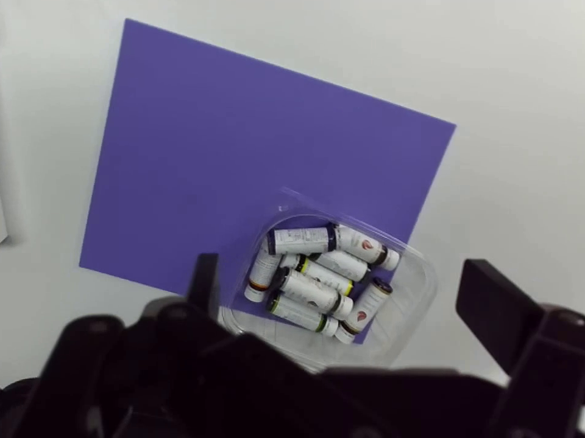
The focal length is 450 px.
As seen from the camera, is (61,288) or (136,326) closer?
(136,326)

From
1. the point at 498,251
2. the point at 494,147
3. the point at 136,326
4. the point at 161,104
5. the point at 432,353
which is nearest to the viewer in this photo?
the point at 136,326

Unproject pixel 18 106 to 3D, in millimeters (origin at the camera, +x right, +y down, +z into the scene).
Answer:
(-262, -108, 409)

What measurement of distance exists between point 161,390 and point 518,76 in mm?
442

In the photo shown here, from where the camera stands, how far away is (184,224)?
1.506 ft

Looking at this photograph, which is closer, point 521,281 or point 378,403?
point 378,403

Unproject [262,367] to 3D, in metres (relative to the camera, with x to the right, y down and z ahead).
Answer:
(-0.006, 0.029, 0.088)

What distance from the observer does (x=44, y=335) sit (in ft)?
1.61

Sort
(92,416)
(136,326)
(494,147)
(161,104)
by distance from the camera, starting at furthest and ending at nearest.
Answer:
(494,147)
(161,104)
(136,326)
(92,416)

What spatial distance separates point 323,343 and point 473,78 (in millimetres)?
316

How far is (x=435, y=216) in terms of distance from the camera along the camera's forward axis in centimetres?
47.6

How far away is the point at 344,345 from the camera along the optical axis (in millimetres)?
516

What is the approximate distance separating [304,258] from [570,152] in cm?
28.2

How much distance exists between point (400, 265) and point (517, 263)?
12.5 centimetres

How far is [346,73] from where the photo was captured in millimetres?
423

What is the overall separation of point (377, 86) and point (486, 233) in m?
0.20

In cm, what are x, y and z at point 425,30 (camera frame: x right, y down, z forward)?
(11.9, -17.1, 41.6)

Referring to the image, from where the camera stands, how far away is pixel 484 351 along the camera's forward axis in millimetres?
533

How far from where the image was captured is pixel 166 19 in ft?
1.30

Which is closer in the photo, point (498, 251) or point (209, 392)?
point (209, 392)

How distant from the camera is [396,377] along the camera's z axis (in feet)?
0.32

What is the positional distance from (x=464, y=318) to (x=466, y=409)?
0.258 ft

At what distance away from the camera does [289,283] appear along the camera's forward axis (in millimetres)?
436
